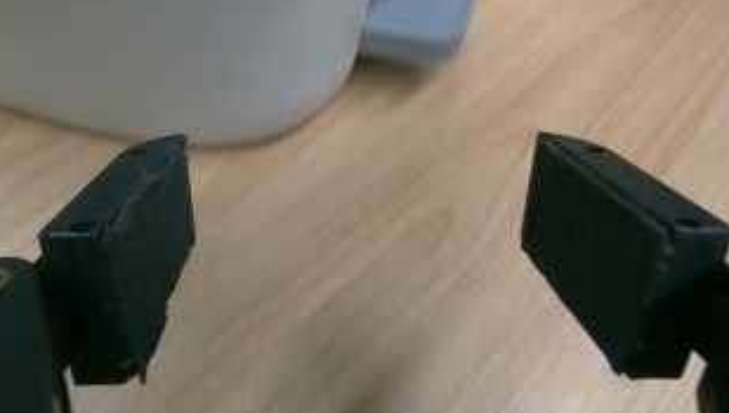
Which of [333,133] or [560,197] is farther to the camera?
[333,133]

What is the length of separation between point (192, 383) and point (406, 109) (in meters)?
0.113

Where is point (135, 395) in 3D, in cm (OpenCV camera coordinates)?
(-5.6, 4.6, 12.4)

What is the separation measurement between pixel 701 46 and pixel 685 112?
4.5 centimetres

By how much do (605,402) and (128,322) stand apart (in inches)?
4.86

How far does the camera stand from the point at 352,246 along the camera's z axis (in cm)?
15.3

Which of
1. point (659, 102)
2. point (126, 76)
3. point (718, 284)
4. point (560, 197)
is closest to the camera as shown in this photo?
point (718, 284)

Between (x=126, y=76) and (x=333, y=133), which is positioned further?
(x=333, y=133)

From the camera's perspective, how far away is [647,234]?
0.077 m

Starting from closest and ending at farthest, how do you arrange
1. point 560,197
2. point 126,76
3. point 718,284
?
point 718,284
point 560,197
point 126,76

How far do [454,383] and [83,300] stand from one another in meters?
0.097

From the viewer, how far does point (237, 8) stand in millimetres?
115

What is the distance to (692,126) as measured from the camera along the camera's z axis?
0.653 ft

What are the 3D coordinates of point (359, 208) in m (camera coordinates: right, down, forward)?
(-0.002, 0.001, 0.160)

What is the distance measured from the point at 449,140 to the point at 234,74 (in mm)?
79

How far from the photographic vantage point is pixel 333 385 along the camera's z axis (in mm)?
132

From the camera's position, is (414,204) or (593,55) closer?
(414,204)

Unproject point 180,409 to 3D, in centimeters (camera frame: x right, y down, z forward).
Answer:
(-4.5, 5.0, 12.4)

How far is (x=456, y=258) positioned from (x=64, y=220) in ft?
0.366

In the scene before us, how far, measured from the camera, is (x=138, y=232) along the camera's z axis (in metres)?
0.077

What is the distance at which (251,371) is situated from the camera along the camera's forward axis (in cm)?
13.1

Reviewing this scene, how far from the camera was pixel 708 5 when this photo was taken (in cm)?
24.1

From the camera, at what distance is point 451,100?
0.188m
